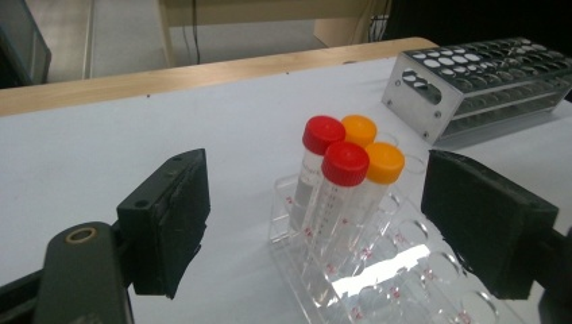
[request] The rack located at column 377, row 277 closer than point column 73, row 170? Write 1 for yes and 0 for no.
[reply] 1
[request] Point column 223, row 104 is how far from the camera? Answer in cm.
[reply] 37.2
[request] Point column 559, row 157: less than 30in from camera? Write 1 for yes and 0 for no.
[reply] 1
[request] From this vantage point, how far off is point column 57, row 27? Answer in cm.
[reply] 204.0
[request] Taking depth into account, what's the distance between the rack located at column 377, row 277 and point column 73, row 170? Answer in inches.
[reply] 11.0
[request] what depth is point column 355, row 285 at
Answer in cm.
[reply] 15.0
